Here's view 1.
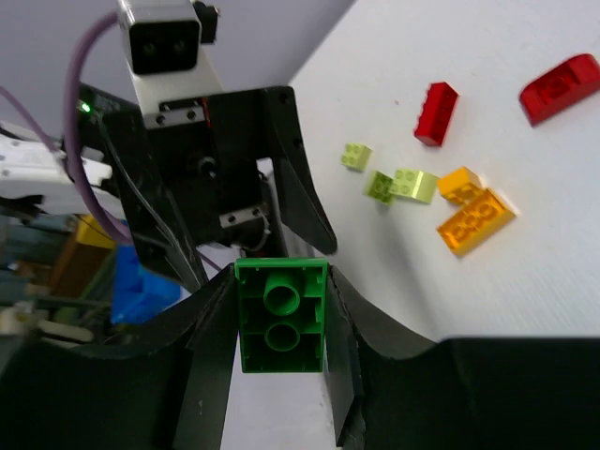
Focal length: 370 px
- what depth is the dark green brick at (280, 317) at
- 13.4 centimetres
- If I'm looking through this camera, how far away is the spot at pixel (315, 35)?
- 68.6 centimetres
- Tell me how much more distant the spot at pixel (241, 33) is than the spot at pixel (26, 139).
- 22.1 centimetres
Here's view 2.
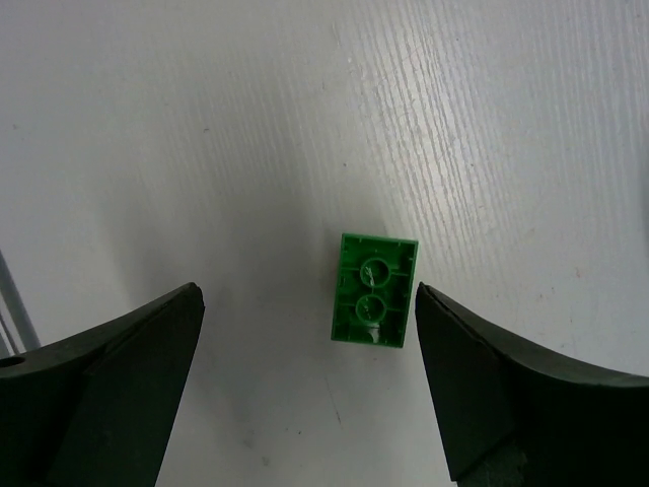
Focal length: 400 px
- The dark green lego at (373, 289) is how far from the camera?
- 17.0 centimetres
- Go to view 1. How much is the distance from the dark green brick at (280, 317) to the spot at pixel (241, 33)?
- 66.1 centimetres
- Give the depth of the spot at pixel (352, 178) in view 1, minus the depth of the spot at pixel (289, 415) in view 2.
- 28.9 centimetres
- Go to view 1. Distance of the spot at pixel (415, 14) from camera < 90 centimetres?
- yes
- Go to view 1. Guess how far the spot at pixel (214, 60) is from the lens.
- 69.1 centimetres
